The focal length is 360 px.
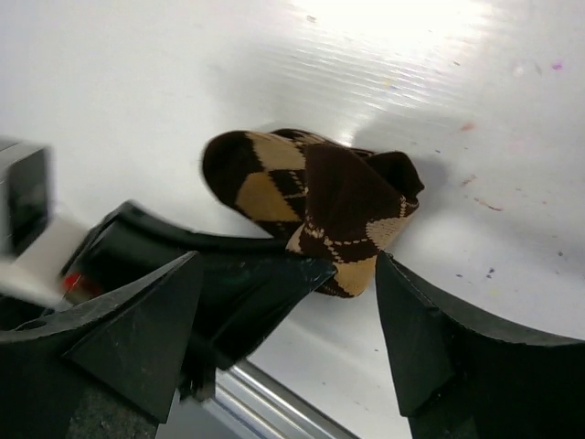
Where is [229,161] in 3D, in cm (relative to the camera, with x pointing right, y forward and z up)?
(-4.3, 22.0, 3.4)

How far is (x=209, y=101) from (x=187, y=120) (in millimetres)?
29

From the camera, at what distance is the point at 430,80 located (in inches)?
7.07

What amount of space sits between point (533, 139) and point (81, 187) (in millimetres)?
423

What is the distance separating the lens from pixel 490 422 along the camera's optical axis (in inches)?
2.46

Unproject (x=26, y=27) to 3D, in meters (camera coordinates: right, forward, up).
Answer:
(-0.275, 0.358, 0.191)

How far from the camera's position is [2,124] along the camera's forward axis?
460mm

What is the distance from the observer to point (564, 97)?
153 mm

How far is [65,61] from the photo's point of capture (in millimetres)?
342

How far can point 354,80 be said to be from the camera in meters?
0.200

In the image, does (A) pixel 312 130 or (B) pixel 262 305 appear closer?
(B) pixel 262 305

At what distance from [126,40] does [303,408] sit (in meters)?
0.341

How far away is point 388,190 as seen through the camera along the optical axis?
16.2cm

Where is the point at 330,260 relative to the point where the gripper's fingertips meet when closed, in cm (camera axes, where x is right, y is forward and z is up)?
(2.1, 3.8, -0.4)

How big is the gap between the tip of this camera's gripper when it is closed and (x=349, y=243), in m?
0.042

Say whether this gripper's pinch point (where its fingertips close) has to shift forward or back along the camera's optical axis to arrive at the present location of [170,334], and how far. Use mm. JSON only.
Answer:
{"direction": "back", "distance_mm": 36}

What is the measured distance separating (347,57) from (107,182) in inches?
11.30

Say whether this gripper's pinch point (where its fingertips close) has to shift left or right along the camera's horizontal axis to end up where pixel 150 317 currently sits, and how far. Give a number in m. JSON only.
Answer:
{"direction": "left", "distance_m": 0.036}

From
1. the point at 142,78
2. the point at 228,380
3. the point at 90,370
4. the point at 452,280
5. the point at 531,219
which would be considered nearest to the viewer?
the point at 90,370

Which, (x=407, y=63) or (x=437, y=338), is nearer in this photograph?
(x=437, y=338)

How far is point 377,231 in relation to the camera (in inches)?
6.79

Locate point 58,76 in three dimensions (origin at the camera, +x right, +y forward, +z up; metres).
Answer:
(-0.241, 0.356, 0.141)

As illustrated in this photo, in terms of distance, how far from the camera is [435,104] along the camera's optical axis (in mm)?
182

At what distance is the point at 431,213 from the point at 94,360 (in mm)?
175

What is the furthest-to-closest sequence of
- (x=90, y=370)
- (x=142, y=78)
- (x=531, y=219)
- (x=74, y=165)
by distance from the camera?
(x=74, y=165) → (x=142, y=78) → (x=531, y=219) → (x=90, y=370)

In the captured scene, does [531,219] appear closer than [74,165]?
Yes

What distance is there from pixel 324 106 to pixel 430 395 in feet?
0.559
